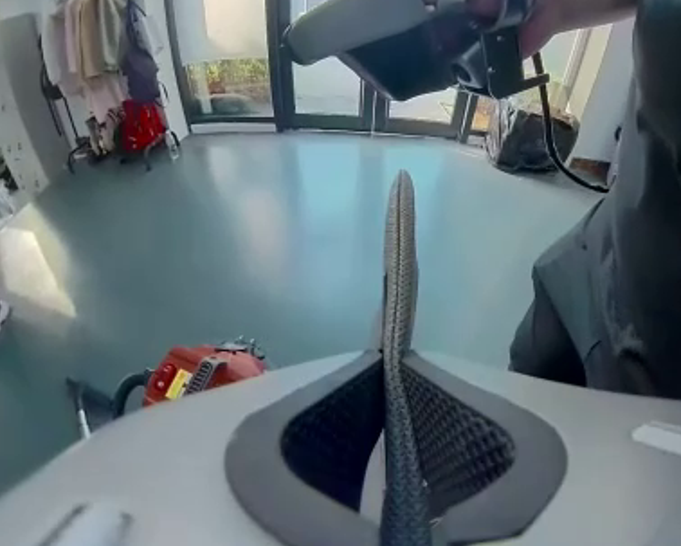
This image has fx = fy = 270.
Prompt: Between pixel <296, 341> and pixel <595, 150>, which is nearer the lens?
Response: pixel <296, 341>

Prompt: Between pixel <265, 173> and pixel <310, 229>, which is nearer the lens?
Response: pixel <310, 229>

Prompt: Between the bag seen at <526, 139> and pixel <184, 130>, which is nearer the lens?
Response: bag seen at <526, 139>

Prompt: Between pixel <188, 92> and pixel <526, 292>, which is nearer the lens?
Response: pixel <526, 292>

Prompt: Next, the distance between the bag seen at <526, 139> and pixel <188, 92>. In m, please. Roughly is fine. Just the number.
Response: 2.9

